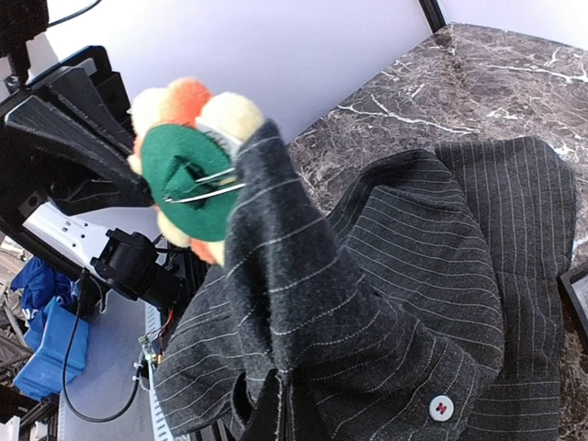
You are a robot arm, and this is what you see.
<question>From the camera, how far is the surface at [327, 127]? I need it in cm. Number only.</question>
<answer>54.0</answer>
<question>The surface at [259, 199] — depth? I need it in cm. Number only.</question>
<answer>7.6</answer>
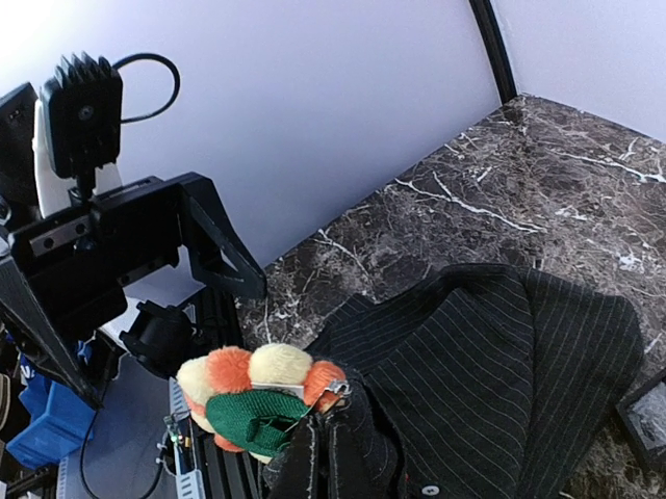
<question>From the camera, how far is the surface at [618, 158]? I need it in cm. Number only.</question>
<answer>38.5</answer>
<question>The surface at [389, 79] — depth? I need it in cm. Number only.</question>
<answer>56.8</answer>
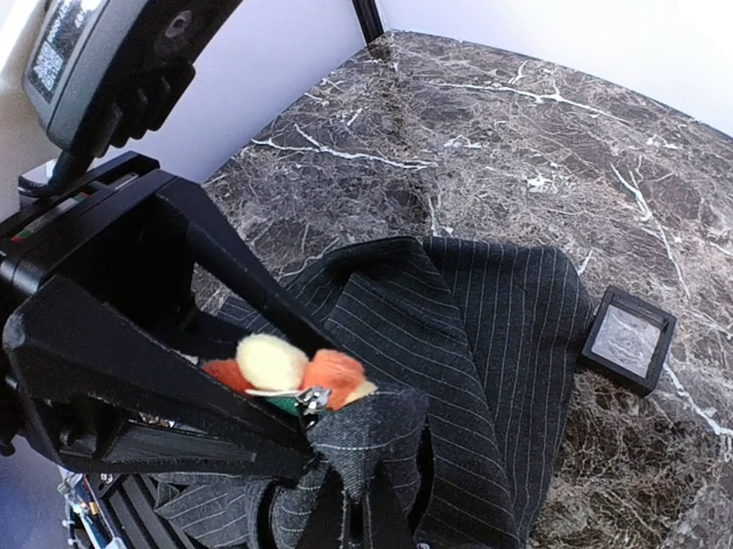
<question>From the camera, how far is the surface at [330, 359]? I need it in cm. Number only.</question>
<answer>8.8</answer>
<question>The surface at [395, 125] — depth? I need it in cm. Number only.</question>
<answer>47.7</answer>
